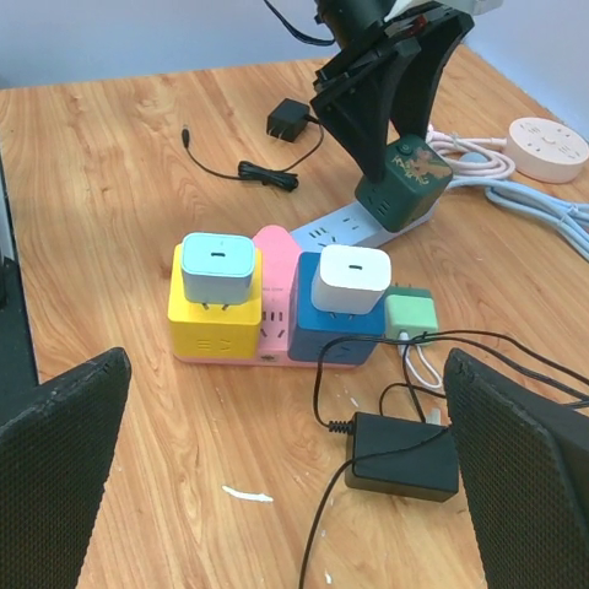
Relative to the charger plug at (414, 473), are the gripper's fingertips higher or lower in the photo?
higher
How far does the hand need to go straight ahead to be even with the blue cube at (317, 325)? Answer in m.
approx. 0.123 metres
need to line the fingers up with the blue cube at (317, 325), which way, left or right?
right
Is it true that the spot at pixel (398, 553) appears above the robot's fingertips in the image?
nope
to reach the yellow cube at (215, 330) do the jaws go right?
nope
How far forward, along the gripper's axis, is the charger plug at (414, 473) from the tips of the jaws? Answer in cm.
approx. 5.0 centimetres
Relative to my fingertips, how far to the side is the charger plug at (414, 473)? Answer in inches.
right by 3.0 inches
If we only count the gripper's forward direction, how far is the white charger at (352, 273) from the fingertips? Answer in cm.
approx. 12.9 centimetres
